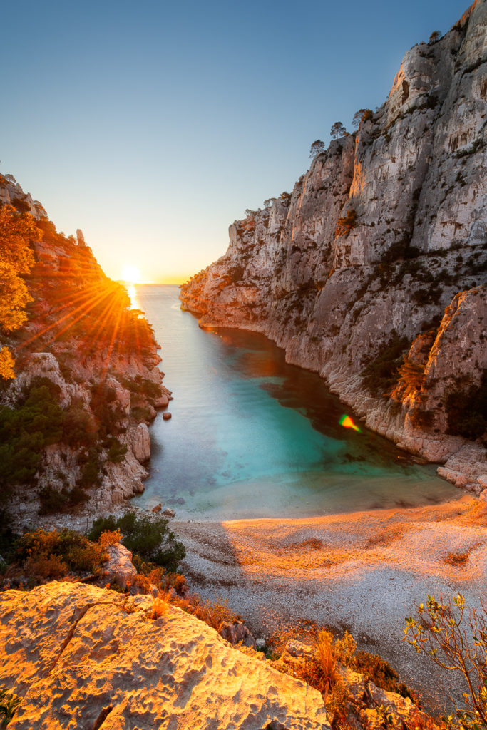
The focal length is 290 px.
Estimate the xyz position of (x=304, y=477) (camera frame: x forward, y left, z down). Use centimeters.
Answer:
(1988, -420, 773)

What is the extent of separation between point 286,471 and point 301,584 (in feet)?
34.8

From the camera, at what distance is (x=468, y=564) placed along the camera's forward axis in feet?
36.8

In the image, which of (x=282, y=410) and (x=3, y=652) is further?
(x=282, y=410)

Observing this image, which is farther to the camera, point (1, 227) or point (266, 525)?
point (1, 227)

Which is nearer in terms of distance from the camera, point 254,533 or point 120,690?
point 120,690

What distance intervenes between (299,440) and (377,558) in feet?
43.6

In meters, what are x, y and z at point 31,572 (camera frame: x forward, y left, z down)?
(7.58, 5.53, 5.40)

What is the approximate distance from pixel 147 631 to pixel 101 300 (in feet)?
124

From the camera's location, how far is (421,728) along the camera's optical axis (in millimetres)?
4910

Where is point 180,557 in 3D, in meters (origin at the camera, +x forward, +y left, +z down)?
(10.84, 2.37, 7.20)

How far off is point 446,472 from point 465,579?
9774mm

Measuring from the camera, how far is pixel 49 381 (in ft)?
51.9

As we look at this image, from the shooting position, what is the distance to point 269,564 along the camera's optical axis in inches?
455

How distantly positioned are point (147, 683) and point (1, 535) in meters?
8.66

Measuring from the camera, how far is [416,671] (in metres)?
7.53

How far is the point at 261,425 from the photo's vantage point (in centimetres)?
2822

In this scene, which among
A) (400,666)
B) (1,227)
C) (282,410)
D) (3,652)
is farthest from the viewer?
(282,410)

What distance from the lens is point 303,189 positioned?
187 ft

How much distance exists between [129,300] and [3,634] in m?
48.7

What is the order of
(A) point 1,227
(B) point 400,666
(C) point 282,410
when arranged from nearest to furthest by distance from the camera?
1. (B) point 400,666
2. (A) point 1,227
3. (C) point 282,410

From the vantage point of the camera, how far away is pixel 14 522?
1075 centimetres

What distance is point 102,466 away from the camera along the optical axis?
15812mm
